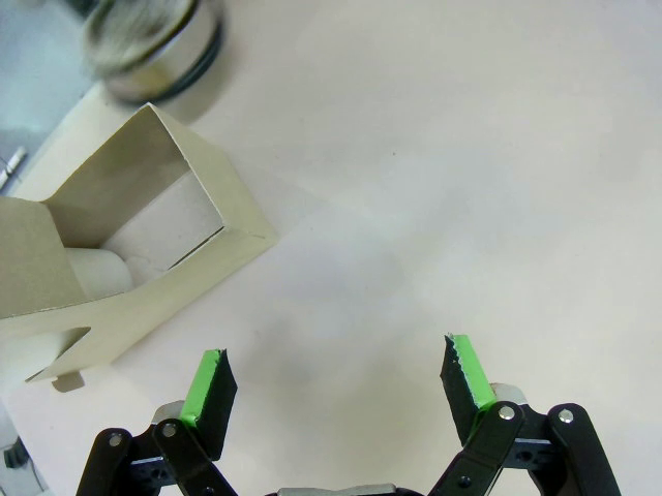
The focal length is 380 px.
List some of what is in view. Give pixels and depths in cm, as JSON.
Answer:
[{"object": "carrier", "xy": [156, 228], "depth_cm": 26.1}]

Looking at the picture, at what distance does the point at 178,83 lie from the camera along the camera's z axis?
237 mm

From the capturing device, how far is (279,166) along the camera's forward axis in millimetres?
252

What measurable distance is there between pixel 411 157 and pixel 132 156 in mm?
175

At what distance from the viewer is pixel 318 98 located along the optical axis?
0.25 meters

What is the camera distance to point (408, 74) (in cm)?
24.4

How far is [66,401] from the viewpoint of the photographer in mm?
266

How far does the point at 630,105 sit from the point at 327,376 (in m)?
0.32

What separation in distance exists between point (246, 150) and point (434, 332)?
0.587ft

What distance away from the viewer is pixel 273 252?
24.8 cm

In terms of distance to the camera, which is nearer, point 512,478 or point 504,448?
point 504,448

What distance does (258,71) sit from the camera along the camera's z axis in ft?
0.85

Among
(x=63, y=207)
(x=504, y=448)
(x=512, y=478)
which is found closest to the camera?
(x=504, y=448)

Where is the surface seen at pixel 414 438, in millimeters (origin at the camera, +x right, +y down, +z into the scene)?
(56, 124, 227)

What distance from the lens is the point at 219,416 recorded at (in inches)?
4.44

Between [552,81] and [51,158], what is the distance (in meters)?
0.45

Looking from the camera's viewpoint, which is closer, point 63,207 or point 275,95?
point 63,207

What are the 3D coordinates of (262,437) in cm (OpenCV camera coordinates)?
(-4.8, 13.0, 24.1)
